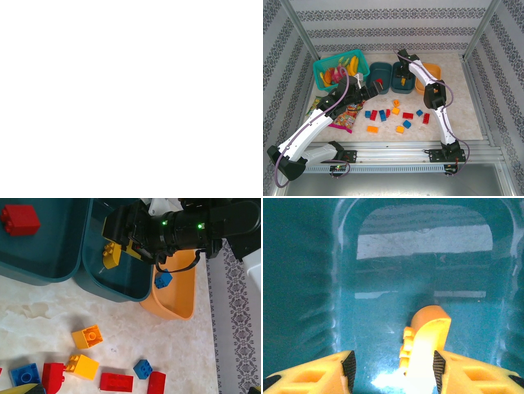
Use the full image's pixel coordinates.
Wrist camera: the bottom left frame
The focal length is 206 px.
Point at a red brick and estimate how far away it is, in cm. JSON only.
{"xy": [20, 220], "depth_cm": 29.8}
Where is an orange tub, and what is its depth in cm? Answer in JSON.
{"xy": [179, 305], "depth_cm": 57.5}
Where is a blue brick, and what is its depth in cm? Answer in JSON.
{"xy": [163, 278], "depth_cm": 52.1}
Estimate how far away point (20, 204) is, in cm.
33.2
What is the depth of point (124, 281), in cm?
46.9
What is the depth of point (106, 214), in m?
0.46
